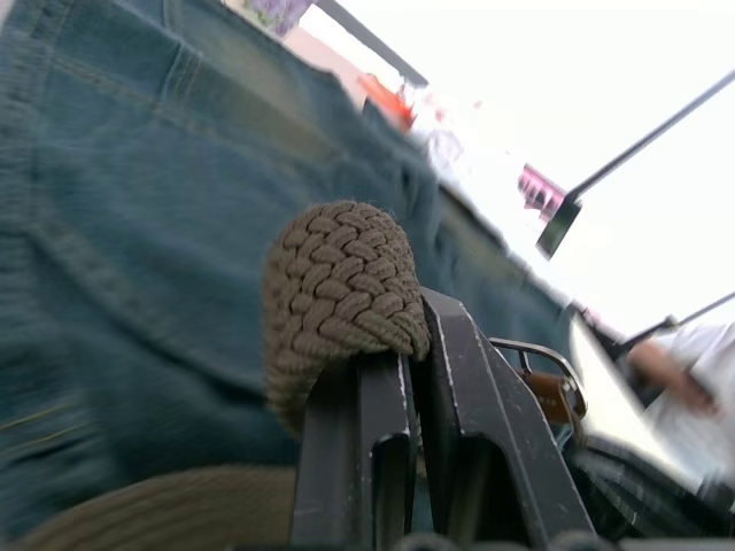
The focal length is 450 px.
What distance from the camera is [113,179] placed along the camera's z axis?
181 millimetres

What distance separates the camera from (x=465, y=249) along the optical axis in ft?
1.42

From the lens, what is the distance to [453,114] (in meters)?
0.59

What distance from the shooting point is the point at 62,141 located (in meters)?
0.18

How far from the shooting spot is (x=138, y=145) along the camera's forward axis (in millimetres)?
205

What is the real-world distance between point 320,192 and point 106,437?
201 millimetres

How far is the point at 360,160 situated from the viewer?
0.35 meters

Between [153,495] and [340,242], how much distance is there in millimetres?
85

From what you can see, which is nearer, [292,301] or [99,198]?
[292,301]

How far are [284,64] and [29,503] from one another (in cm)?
37.2

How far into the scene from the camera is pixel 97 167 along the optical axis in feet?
0.59

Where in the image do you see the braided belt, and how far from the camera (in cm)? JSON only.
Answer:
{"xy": [339, 303], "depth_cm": 6.8}

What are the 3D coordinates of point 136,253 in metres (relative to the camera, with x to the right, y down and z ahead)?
(-0.085, -0.008, 0.165)

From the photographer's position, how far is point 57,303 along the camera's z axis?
0.445 feet

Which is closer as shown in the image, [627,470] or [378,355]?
[378,355]

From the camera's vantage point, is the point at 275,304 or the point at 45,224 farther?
the point at 45,224

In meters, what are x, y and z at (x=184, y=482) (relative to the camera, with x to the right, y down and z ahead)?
(-0.046, 0.053, 0.113)
